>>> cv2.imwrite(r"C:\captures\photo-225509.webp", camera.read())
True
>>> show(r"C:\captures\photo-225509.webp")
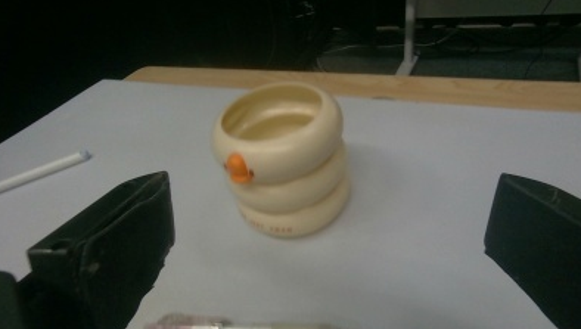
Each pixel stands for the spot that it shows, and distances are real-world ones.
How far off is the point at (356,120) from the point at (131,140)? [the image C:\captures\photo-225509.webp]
30.3 centimeters.

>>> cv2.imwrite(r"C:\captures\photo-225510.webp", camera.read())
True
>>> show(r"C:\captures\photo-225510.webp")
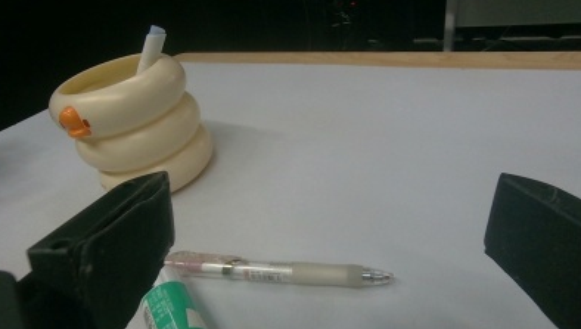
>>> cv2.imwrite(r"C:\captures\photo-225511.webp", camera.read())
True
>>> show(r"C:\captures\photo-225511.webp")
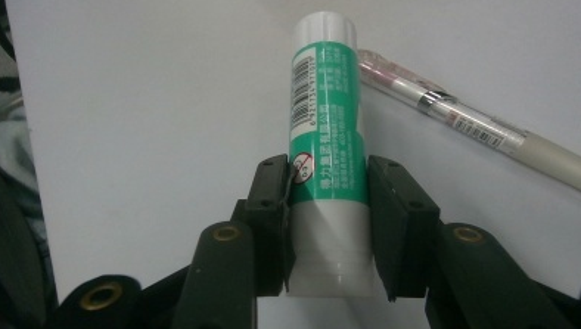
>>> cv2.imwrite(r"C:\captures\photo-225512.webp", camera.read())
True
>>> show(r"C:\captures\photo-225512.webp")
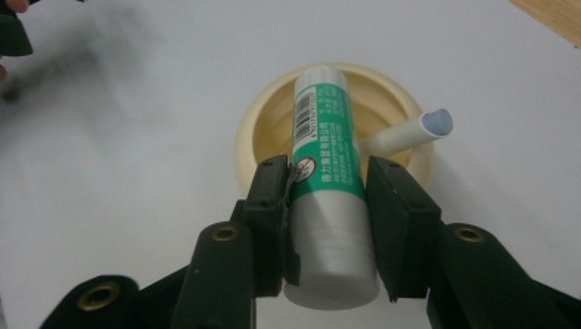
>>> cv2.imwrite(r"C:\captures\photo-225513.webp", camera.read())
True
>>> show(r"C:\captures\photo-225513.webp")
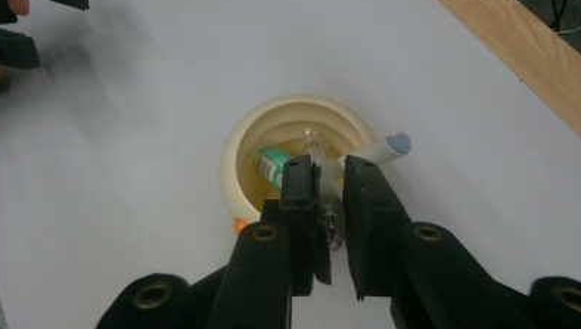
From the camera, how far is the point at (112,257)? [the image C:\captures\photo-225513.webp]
27.0 centimeters.

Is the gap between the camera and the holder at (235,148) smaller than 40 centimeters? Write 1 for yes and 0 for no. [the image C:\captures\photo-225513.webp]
1

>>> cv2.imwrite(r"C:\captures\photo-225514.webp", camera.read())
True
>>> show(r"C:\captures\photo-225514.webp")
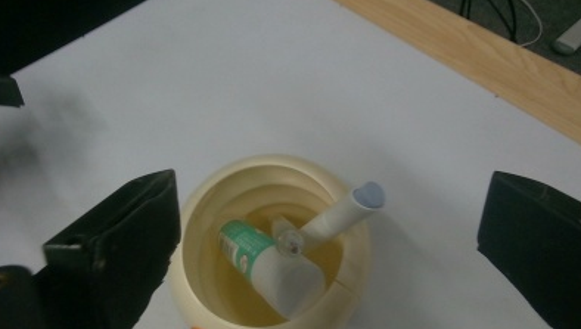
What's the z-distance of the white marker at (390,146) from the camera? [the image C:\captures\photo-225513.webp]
15.7 centimeters.

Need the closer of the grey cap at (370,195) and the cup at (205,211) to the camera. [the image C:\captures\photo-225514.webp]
The grey cap.

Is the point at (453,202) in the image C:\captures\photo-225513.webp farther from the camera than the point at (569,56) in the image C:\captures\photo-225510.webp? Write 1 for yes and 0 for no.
0

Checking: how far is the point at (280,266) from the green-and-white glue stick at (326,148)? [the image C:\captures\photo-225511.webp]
3.7 centimeters.

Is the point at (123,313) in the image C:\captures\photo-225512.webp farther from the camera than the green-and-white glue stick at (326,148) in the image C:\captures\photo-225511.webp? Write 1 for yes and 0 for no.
0

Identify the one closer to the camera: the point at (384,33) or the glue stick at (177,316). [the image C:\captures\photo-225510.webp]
The glue stick at (177,316).

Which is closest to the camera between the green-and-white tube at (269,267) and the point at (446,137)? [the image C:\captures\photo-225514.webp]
The green-and-white tube at (269,267).

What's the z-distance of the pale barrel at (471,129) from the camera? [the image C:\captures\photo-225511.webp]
13.4 centimeters.

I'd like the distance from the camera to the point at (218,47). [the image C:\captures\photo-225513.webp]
34.0 centimeters.

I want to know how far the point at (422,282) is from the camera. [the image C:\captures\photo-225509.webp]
22.1 centimeters.

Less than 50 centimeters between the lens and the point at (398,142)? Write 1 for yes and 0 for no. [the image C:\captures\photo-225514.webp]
1

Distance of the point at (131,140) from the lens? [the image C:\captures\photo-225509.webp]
44.4 centimeters.

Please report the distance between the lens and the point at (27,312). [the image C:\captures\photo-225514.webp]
5.1 centimeters.

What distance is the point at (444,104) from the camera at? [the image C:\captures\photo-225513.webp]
30.8 centimeters.

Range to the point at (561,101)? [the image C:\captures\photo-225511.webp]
13.9 centimeters.

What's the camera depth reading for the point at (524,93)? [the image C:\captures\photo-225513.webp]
30.9 centimeters.

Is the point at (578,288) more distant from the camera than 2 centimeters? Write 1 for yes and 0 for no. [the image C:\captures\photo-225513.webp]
1

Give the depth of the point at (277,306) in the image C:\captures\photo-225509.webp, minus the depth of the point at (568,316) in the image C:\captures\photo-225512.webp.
17.1 centimeters.

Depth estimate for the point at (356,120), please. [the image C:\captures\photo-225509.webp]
37.9 centimeters.

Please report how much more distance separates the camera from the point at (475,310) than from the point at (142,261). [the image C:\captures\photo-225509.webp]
12.8 centimeters.

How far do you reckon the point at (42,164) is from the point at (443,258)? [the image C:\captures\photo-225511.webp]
20.6 centimeters.

